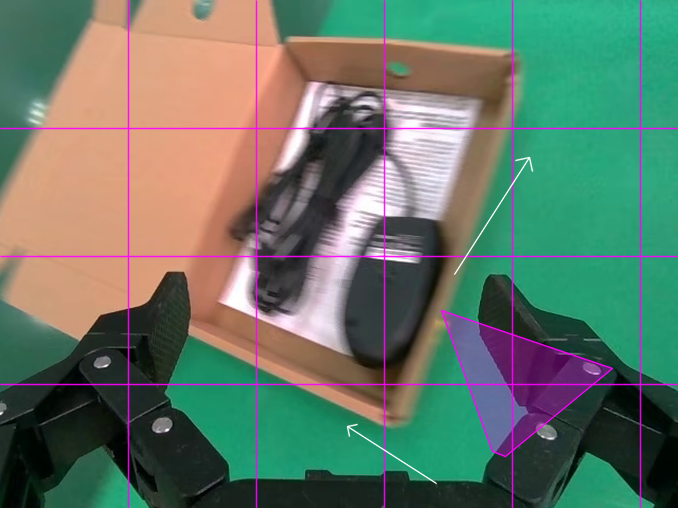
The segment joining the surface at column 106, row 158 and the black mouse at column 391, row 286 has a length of 30 centimetres.
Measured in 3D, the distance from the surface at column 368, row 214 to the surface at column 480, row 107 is 11 centimetres.
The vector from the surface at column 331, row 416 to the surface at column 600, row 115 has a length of 26 centimetres.
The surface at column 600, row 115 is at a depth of 30 centimetres.
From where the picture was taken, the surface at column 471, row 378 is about 29 centimetres away.
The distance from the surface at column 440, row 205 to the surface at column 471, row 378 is 11 centimetres.
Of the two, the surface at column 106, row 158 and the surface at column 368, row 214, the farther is the surface at column 106, row 158.
